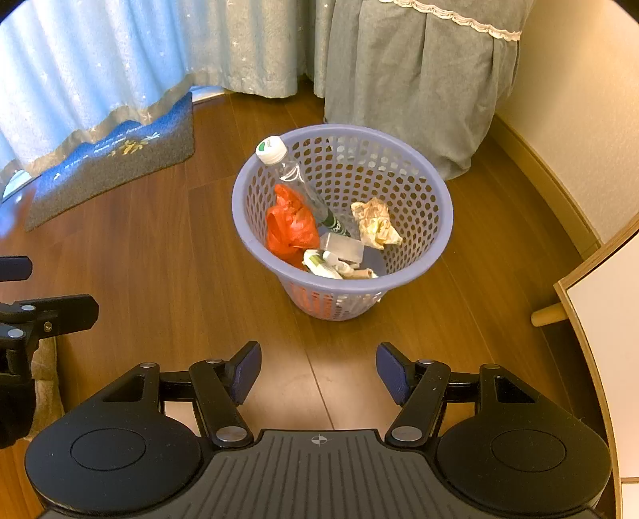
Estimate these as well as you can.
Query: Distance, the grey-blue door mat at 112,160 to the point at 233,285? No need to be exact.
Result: 55 centimetres.
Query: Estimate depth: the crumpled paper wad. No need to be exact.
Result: 39 centimetres.
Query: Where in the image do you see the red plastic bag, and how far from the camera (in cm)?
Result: 292,226, 34 centimetres
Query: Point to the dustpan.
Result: Dustpan not visible.
